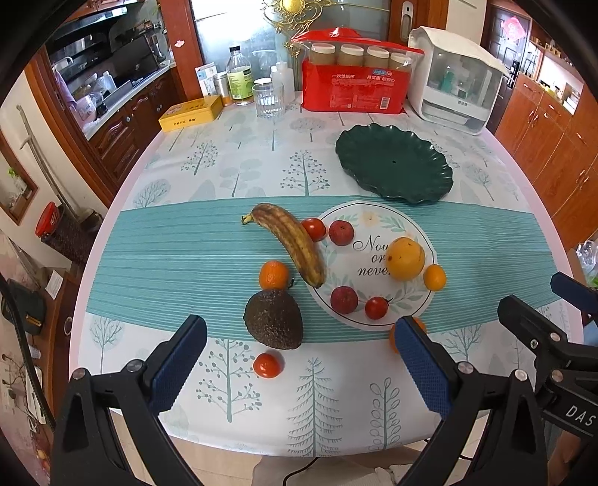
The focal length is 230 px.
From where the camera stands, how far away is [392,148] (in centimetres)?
42.2

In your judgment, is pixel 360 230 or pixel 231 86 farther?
pixel 231 86

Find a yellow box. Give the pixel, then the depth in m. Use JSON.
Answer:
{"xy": [190, 111], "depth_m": 0.503}

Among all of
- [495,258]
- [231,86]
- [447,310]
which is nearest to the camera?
[447,310]

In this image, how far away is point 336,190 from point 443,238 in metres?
0.198

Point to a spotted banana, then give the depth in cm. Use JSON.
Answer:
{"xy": [292, 243], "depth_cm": 28.1}

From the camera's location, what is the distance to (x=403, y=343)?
0.100 metres

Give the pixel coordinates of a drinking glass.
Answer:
[267,99]

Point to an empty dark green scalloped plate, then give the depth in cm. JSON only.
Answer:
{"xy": [392, 168], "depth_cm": 39.1}

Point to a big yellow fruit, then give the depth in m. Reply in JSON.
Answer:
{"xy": [405, 258], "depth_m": 0.255}

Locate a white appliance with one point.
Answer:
[459,78]

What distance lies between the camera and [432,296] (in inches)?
10.86

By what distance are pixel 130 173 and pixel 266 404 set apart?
60.2 cm

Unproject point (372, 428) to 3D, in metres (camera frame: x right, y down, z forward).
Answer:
(0.087, 0.204, 0.199)

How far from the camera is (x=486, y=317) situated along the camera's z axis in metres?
0.249

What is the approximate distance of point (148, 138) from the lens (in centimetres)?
132.7

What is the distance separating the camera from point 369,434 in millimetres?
196

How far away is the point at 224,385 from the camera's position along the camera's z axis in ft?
0.766

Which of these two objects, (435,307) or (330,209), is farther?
(330,209)

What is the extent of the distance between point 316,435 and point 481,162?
0.681m

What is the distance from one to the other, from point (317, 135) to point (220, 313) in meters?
0.411

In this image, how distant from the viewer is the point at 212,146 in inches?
18.40

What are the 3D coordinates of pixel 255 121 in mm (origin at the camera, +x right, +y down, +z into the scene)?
(-110, -340, 515)
